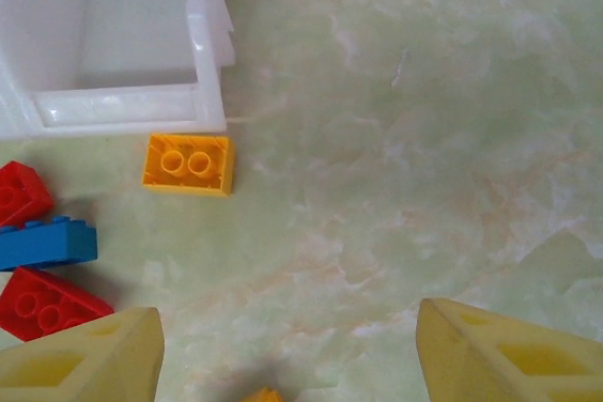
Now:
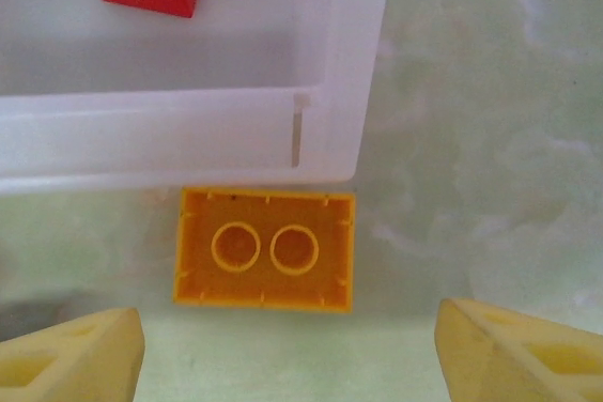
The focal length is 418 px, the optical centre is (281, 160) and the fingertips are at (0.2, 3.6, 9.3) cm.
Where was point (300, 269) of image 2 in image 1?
[201, 172]
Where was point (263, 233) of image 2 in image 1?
[185, 156]
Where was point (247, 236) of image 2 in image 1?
[178, 157]
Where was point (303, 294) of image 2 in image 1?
[201, 183]
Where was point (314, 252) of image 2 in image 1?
[208, 164]
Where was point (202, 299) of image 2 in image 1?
[154, 184]
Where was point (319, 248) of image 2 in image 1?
[210, 162]
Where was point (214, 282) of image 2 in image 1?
[161, 177]
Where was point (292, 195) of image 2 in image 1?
[199, 137]
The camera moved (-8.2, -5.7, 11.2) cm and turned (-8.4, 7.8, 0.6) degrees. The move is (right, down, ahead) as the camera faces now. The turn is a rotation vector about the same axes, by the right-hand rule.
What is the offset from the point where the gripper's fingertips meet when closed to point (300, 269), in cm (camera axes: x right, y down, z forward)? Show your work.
Match in image 1: (201, 172)
Lens distortion: small
With the camera's turn undone = (201, 172) rotated by (8.4, -7.8, -0.6) degrees = (139, 111)
Parallax in x = 139 - 300 = -161 px
Pixels from centre = 139 - 281 = -142 px
Depth = (focal length × move right - pixels from centre × move ahead) / parallax = (418 × (-8.2) - (-142) × 11.2) / (-161) = (-3427.6 - (-1590.4)) / (-161) = -1837.2 / (-161) = 11.4 cm
Right of the camera = (x - centre x) × depth / focal length = (300 - 281) × 11.4 / 418 = 0.5 cm
Down from the camera = (y - centre y) × depth / focal length = (269 - 160) × 11.4 / 418 = 3.0 cm
Offset = (right, down, depth) - fingertips = (0.5, 3.0, 11.4) - (0.2, 3.6, 9.3) = (0.3, -0.6, 2.1) cm
Between the fingers? no
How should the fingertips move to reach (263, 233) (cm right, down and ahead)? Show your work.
Match in image 1: (185, 156)
Lens distortion: small
With the camera's turn undone = (185, 156) rotated by (8.4, -7.8, -0.6) degrees = (121, 94)
Parallax in x = 121 - 263 = -142 px
Pixels from centre = 121 - 281 = -160 px
Depth = (focal length × move right - pixels from centre × move ahead) / parallax = (418 × (-8.2) - (-160) × 11.2) / (-142) = (-3427.6 - (-1792)) / (-142) = -1635.6 / (-142) = 11.5 cm
Right of the camera = (x - centre x) × depth / focal length = (263 - 281) × 11.5 / 418 = -0.5 cm
Down from the camera = (y - centre y) × depth / focal length = (233 - 160) × 11.5 / 418 = 2.0 cm
Offset = (right, down, depth) - fingertips = (-0.5, 2.0, 11.5) - (0.2, 3.6, 9.3) = (-0.7, -1.6, 2.2) cm
Between the fingers? no
